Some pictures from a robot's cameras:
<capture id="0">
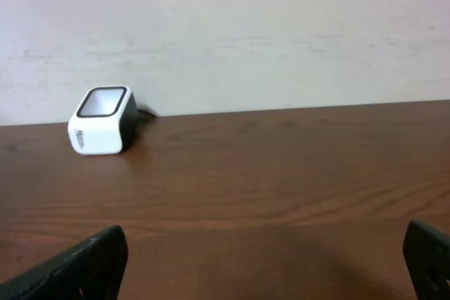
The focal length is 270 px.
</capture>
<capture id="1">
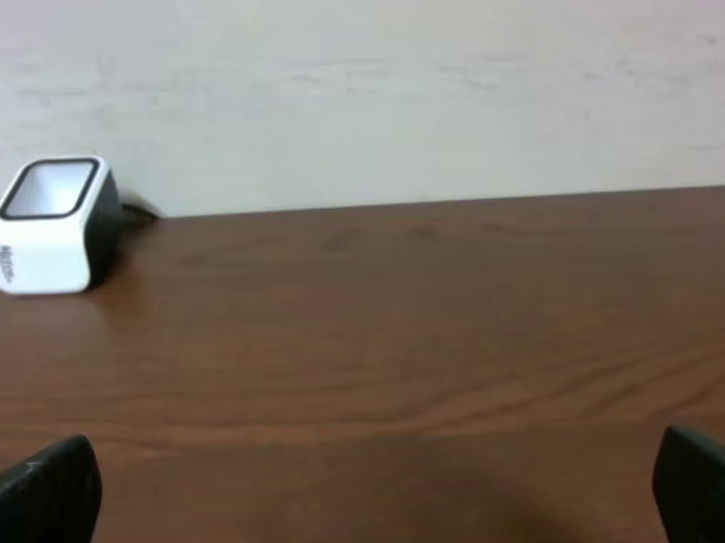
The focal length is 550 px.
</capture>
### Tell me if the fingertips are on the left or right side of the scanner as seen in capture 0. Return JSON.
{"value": "right"}

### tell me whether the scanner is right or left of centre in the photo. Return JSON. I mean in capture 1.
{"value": "left"}

